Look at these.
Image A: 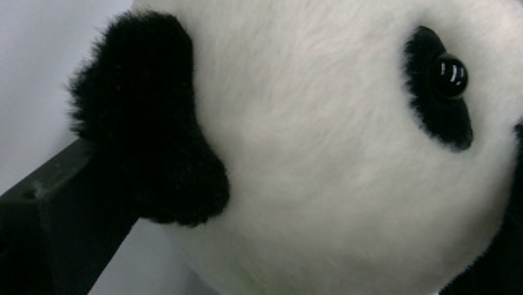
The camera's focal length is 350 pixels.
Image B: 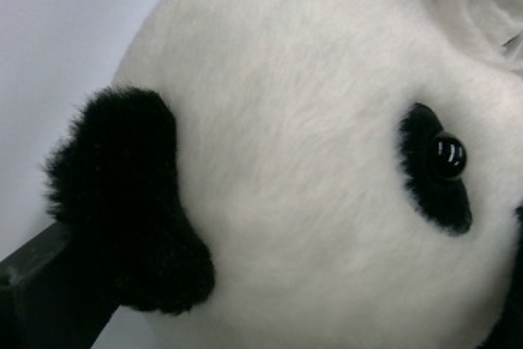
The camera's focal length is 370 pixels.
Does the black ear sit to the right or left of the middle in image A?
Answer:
left
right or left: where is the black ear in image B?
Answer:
left
